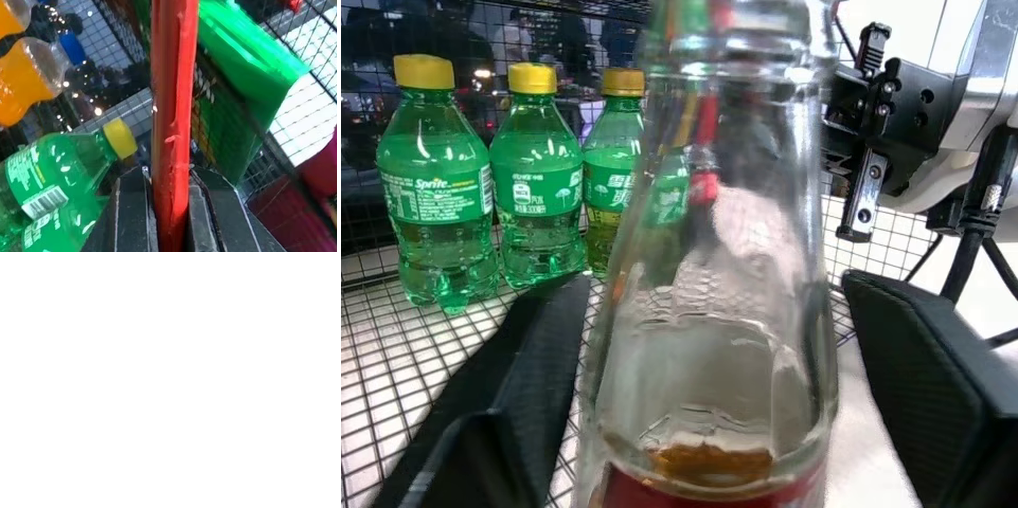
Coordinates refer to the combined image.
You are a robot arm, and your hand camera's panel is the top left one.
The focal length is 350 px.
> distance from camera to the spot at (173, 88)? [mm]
62 mm.
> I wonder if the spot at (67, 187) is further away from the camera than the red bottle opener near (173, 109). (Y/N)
Y.
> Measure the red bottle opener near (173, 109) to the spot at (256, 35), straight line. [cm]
8.0 cm.
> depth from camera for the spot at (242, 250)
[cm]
6.4 cm.
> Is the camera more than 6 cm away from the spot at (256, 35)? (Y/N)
Y.
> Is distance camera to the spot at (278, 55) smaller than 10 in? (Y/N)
Y.
